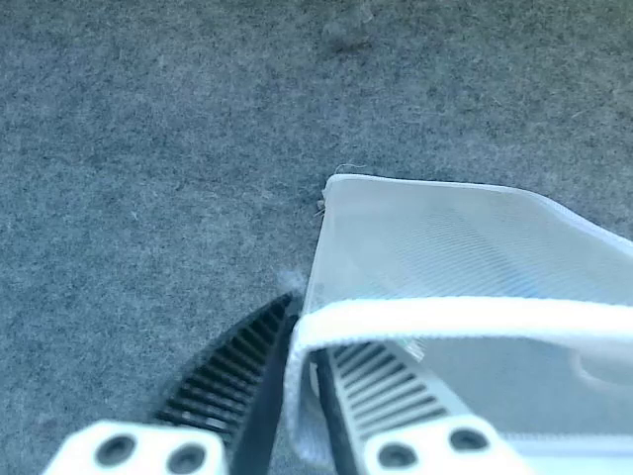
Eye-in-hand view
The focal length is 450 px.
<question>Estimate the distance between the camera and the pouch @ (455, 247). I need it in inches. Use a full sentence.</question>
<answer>The estimated depth of the pouch @ (455, 247) from the camera is 10.7in.</answer>
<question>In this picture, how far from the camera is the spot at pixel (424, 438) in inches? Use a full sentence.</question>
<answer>The camera depth at the spot at pixel (424, 438) is 2.9in.</answer>
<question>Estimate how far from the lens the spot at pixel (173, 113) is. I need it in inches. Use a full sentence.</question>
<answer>The spot at pixel (173, 113) appears at a camera distance of 11.9in.</answer>
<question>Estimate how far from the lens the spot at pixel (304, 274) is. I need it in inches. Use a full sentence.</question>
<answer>The spot at pixel (304, 274) is at a depth of 11.2in.</answer>
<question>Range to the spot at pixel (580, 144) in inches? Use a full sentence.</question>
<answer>The camera sees the spot at pixel (580, 144) at a depth of 11.4in.</answer>
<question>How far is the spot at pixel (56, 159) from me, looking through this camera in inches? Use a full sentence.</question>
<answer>The distance between the camera and the spot at pixel (56, 159) comes out to 11.9in.</answer>
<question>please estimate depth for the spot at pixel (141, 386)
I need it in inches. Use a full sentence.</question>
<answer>The camera sees the spot at pixel (141, 386) at a depth of 11.0in.</answer>
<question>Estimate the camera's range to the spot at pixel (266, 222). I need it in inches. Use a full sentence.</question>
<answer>In camera coordinates, the spot at pixel (266, 222) has a depth of 11.4in.</answer>
